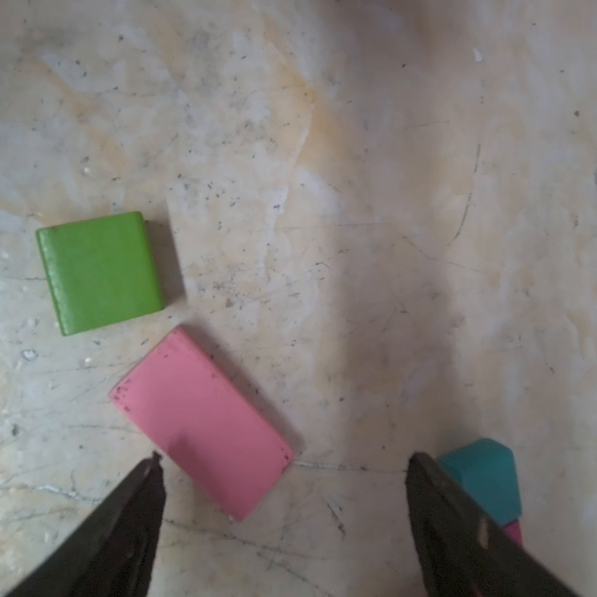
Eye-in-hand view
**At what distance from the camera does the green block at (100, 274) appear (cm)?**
Estimated at 10.2 cm.

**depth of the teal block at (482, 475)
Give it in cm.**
Somewhere near 14.3 cm.

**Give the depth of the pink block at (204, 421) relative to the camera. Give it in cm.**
Estimated at 11.0 cm.

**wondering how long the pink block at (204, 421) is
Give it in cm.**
6.0 cm.

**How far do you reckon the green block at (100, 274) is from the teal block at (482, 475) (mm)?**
167 mm or so.

